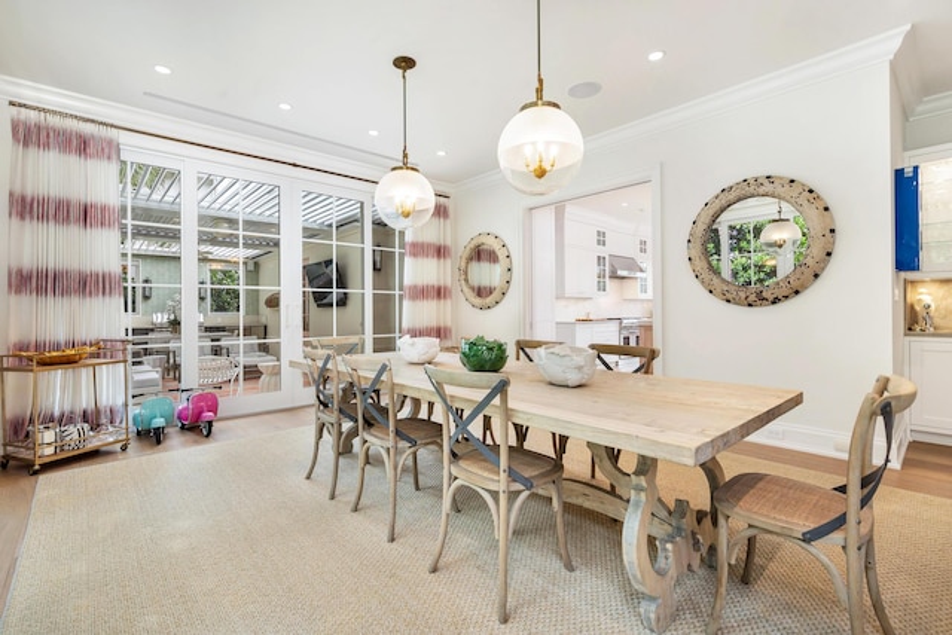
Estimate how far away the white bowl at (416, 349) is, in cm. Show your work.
Edges: (397, 346), (440, 350)
Actual span ≈ 27.4 cm
Span in pixels = √((440 − 397)² + (350 − 346)²) = 43 px
Focal length ≈ 440 px
Depth = focal length × actual span / span in pixels = 440 × 27.4 / 43 = 280.4 cm
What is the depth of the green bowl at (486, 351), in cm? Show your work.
Edges: (459, 354), (507, 354)
Actual span ≈ 25.4 cm
Span in pixels = 507 − 459 = 48 px
Depth = focal length × actual span / span in pixels = 440 × 25.4 / 48 = 232.8 cm
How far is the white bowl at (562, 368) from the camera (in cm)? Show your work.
Edges: (534, 362), (597, 362)
Actual span ≈ 28.5 cm
Span in pixels = 597 − 534 = 63 px
Depth = focal length × actual span / span in pixels = 440 × 28.5 / 63 = 199.0 cm
